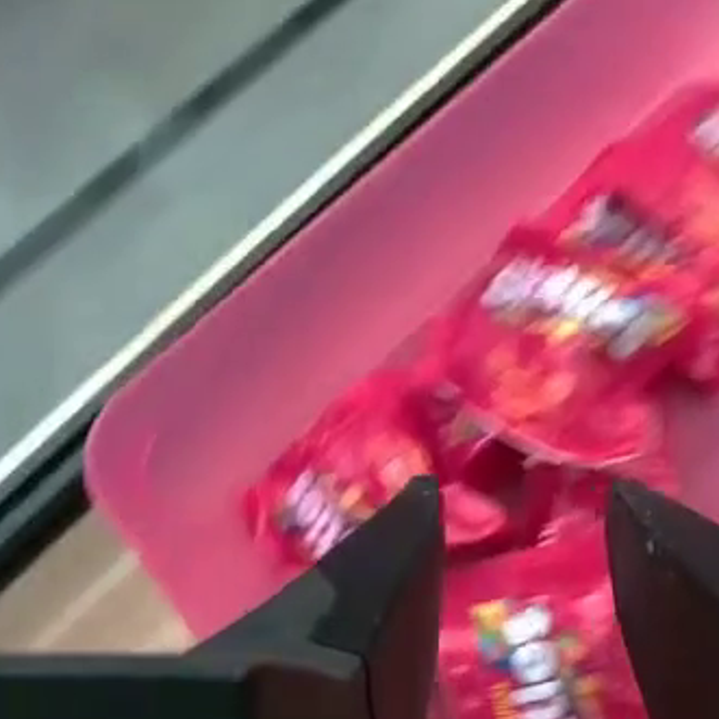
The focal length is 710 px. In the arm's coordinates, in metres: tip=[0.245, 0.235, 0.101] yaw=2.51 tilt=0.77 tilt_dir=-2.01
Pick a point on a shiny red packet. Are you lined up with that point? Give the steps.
Shiny red packet: pixel (535, 678)
Spot straight below the gripper: (560, 578)
Offset right in the picture ≈ -0.007 m
Offset up in the picture ≈ -0.024 m
Picture right, in the arm's axes = (cos(yaw), sin(yaw)) = (cos(2.51), sin(2.51)) = (-0.807, 0.590)
Picture up, in the arm's axes = (-sin(yaw), cos(yaw)) = (-0.590, -0.807)
Move = offset right × picture right + offset up × picture up = -0.007 × (-0.807, 0.590) + (-0.024) × (-0.590, -0.807) = (0.020, 0.015) m
New position = tip + move = (0.245, 0.235) + (0.020, 0.015) = (0.265, 0.250) m
Distance to move = √(0.020² + 0.015²) = 0.025 m
Lined up (within 0.02 m)? 0.025 ≥ 0.02, so no
